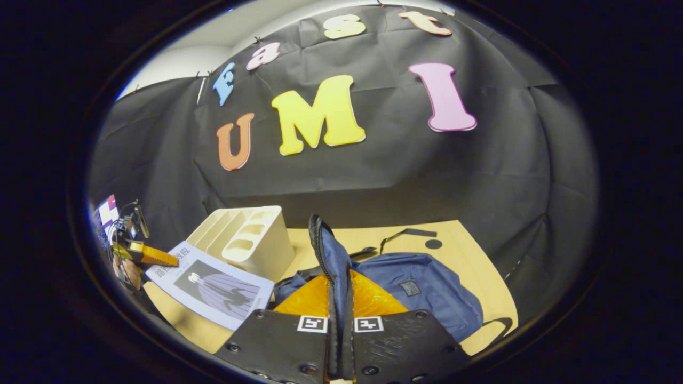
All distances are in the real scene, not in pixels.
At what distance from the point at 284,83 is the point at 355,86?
339mm

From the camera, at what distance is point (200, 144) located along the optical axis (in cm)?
86.3

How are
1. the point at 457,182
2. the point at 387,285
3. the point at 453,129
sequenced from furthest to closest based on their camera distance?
the point at 457,182 > the point at 453,129 > the point at 387,285

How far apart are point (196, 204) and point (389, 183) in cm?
130.9

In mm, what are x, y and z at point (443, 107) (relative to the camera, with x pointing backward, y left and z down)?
(-378, -321, -349)

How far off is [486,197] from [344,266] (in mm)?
594

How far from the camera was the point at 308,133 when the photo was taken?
599mm

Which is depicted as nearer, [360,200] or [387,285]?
[387,285]

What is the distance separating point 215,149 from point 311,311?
1143mm

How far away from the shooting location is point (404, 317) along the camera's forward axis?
6.4 cm

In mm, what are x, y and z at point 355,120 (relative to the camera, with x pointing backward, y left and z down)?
(-519, -60, -334)

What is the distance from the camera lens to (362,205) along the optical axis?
2.031 feet

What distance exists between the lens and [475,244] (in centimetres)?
40.8

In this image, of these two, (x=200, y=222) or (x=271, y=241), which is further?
(x=200, y=222)

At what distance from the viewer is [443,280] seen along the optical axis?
286 mm

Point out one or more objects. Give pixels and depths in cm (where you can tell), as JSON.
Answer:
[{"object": "cream bookshelf", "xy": [251, 237]}, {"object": "blue schoolbag", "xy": [427, 293], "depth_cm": 27.9}, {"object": "wooden table", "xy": [469, 250], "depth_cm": 39.1}]

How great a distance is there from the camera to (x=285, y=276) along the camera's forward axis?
0.432 m

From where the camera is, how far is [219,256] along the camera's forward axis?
0.406 metres
